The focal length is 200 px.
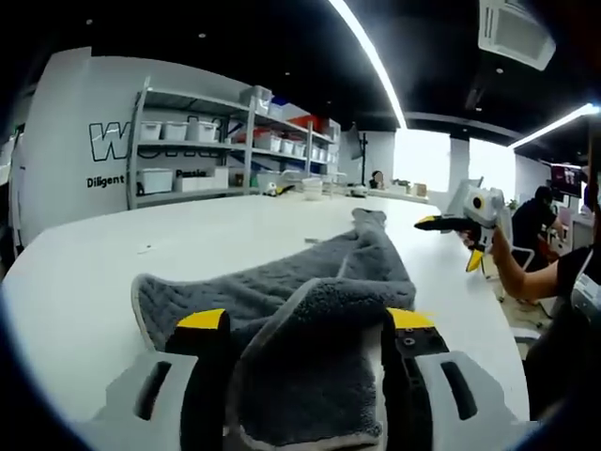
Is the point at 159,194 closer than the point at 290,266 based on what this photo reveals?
No

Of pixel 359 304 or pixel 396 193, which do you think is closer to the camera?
pixel 359 304

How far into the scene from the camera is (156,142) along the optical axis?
150.3 cm

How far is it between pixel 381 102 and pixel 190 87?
392.3 cm

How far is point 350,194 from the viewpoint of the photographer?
1.71 meters

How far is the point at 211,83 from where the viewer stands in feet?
7.44

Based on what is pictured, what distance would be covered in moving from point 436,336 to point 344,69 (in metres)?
3.63

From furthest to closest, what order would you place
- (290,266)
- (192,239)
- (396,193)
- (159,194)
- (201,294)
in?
(396,193), (159,194), (192,239), (290,266), (201,294)

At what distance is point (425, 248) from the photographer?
0.41m

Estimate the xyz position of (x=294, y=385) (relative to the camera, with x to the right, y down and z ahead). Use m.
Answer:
(-0.007, 0.108, 0.101)

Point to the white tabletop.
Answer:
[103, 272]

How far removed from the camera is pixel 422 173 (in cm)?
487.9

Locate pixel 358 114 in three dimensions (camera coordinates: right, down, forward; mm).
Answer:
(1414, -2904, 4542)

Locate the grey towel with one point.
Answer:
(310, 301)

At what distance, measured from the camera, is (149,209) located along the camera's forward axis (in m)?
0.70

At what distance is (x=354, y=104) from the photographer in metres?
3.98

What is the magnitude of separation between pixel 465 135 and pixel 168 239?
6468mm

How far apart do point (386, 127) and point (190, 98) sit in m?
5.36

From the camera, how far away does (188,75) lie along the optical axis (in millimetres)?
1896
